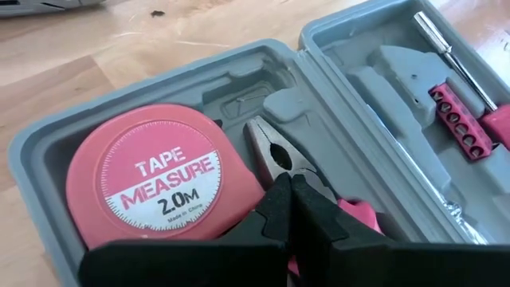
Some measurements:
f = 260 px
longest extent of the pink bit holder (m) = 0.051
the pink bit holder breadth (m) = 0.016
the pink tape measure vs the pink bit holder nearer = pink tape measure
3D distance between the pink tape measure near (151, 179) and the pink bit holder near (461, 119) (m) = 0.171
